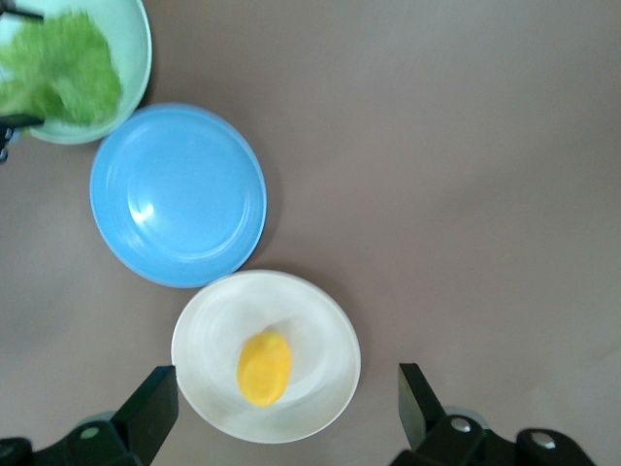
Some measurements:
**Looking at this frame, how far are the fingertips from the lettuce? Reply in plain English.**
386 millimetres, roughly.

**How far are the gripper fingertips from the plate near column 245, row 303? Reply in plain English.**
Close to 293 millimetres.

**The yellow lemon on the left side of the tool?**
Yes.

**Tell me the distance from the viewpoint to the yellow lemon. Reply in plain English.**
It's roughly 408 millimetres from the lens.

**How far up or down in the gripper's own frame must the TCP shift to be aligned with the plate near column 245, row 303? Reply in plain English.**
Shift 55 millimetres down.

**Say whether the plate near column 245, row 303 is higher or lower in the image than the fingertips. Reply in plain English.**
In the image, the plate near column 245, row 303 appears higher than the fingertips.

